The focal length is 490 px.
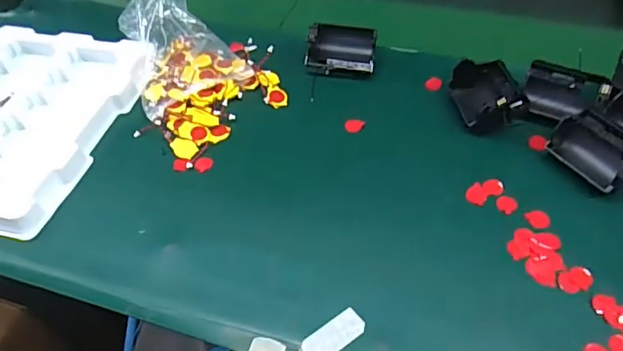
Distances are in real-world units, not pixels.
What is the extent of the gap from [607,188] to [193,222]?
13.34 inches

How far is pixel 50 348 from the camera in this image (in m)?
0.690

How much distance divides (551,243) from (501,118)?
0.423ft

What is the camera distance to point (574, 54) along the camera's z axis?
0.498 metres

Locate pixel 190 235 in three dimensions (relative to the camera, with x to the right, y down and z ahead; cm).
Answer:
(-9.9, 4.9, 40.4)

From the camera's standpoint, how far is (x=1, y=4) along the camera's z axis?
600 mm

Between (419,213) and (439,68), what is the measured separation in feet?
0.629

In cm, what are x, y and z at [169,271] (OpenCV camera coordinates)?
(-11.1, 7.5, 38.3)

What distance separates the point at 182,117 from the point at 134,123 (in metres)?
0.054

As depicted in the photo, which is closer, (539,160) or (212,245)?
(212,245)

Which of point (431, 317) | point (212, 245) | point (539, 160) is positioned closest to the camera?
point (431, 317)

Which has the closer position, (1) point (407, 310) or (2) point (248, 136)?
(1) point (407, 310)

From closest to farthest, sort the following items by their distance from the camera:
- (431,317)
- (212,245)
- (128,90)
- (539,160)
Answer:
(431,317) < (212,245) < (539,160) < (128,90)

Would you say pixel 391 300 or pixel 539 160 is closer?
pixel 391 300

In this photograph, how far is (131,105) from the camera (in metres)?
0.501

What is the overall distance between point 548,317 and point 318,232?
0.579ft

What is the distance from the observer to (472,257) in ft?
1.231

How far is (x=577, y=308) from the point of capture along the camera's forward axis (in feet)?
1.138

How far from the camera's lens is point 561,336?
33.6 centimetres

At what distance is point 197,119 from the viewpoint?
472mm

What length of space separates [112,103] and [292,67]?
18.5 centimetres

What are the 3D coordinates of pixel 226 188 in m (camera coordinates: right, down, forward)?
(-0.074, 0.012, 0.431)

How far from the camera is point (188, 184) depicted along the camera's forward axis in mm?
436
